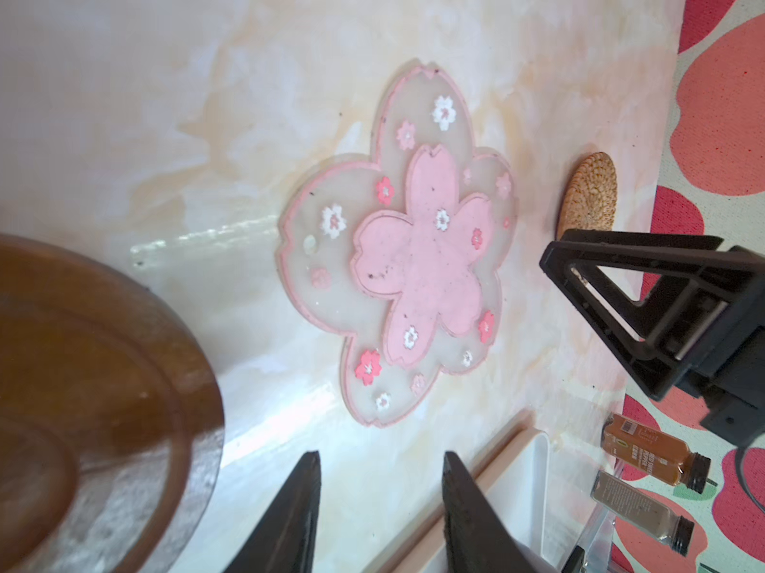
The Euclidean distance from the gripper fingertips to the brown disc at (50, 399) is 0.084 m.
